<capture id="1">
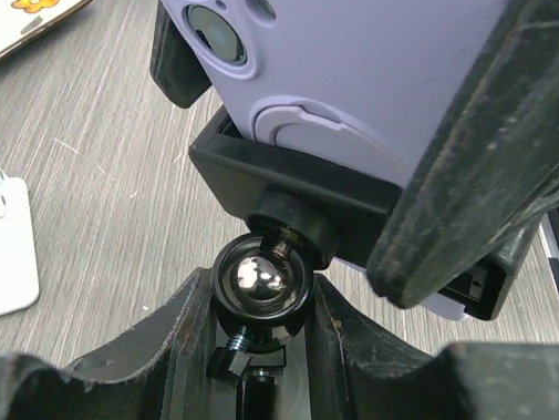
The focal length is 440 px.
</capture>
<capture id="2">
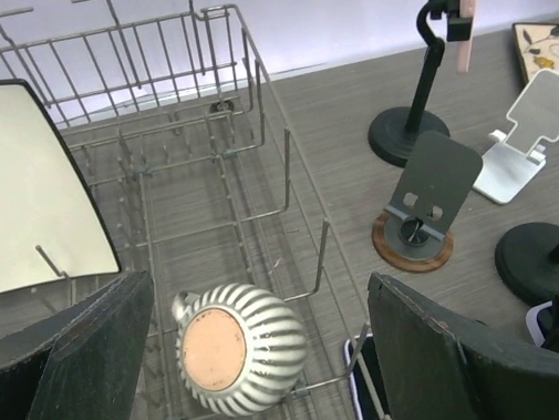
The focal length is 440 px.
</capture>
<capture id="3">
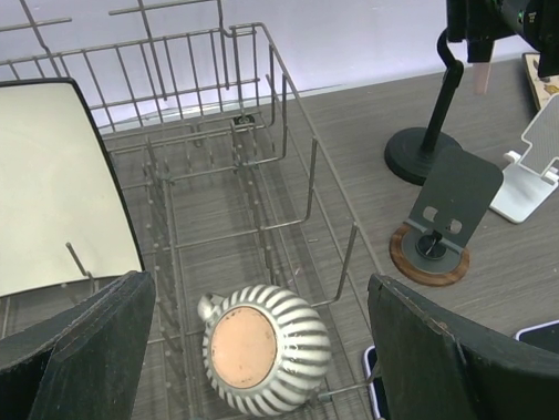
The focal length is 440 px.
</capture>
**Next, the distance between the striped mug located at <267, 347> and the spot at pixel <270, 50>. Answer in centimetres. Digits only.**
37.8

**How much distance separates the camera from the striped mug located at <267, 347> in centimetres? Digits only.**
30.7

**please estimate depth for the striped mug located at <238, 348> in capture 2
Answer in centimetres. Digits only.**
30.3

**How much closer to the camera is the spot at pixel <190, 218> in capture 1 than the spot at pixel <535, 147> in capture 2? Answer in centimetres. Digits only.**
19.9

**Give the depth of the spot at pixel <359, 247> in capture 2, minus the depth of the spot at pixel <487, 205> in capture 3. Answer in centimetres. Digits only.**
8.0

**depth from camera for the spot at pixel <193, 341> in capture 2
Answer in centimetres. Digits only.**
32.0

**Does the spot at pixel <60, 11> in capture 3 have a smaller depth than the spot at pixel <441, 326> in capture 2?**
no

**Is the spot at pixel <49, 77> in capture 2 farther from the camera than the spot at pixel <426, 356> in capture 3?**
yes

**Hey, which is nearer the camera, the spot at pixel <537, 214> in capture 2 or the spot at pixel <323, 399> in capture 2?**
spot at pixel <323, 399> in capture 2

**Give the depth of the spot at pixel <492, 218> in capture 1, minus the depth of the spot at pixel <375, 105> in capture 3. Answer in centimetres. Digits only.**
-64.8

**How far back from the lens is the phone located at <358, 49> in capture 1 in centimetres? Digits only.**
7.1

